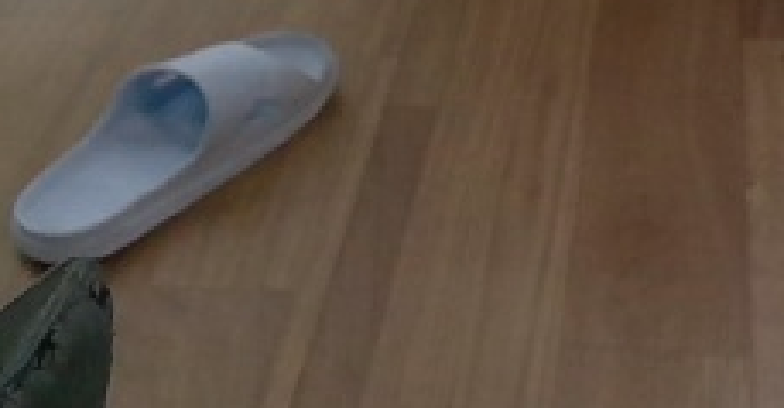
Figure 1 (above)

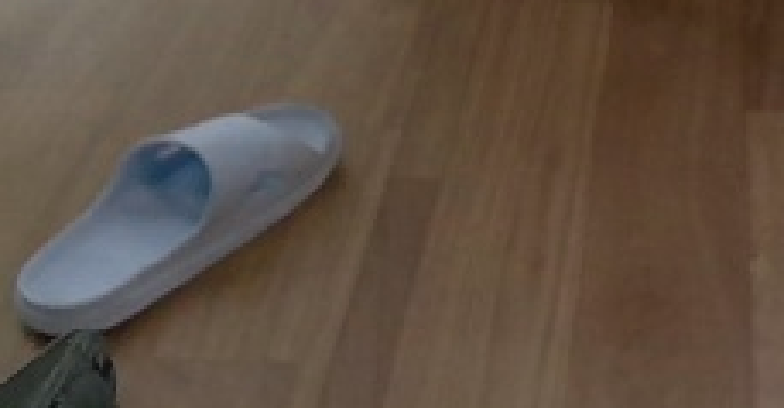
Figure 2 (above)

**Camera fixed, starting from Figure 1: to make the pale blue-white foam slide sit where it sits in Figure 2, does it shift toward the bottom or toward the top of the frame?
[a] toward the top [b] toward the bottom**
[b] toward the bottom

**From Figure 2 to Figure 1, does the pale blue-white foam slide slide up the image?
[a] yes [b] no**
[a] yes

